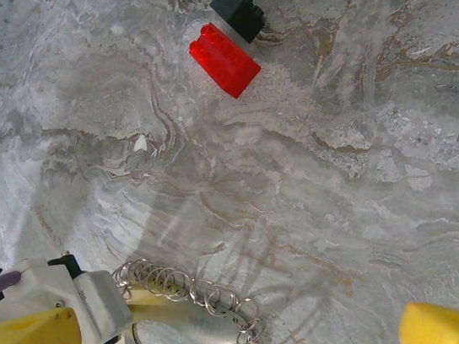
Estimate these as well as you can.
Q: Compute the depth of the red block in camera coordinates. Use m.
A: I'd say 0.252 m.
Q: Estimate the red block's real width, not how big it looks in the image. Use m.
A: Best guess: 0.030 m.
